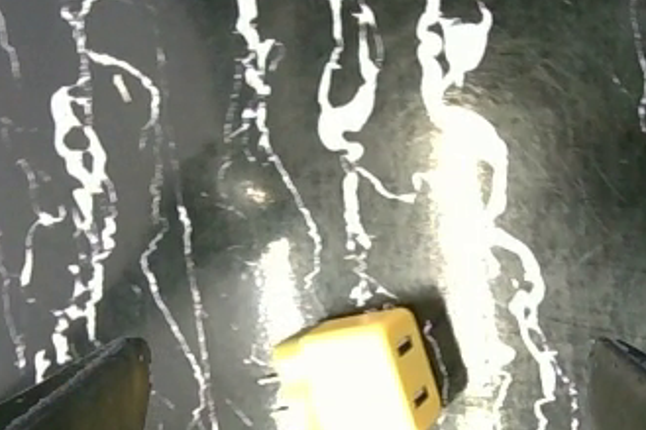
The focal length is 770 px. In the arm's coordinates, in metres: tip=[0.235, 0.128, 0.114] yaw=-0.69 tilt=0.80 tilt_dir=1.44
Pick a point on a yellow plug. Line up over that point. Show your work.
Yellow plug: at (356, 376)
Spot straight below the gripper: (531, 254)
Offset right in the picture ≈ -0.048 m
Offset up in the picture ≈ -0.039 m
Picture right, in the arm's axes = (cos(yaw), sin(yaw)) = (cos(-0.69), sin(-0.69)) = (0.771, -0.637)
Picture up, in the arm's axes = (-sin(yaw), cos(yaw)) = (0.637, 0.771)
Move = offset right · picture right + offset up · picture up = -0.048 · (0.771, -0.637) + (-0.039) · (0.637, 0.771) = (-0.062, 0.001) m
Target = tip + move = (0.235, 0.128) + (-0.062, 0.001) = (0.173, 0.129) m
Distance to move = √((-0.062)² + 0.001²) = 0.062 m
Lined up before the move (within 0.02 m)? 0.062 ≥ 0.02, so no
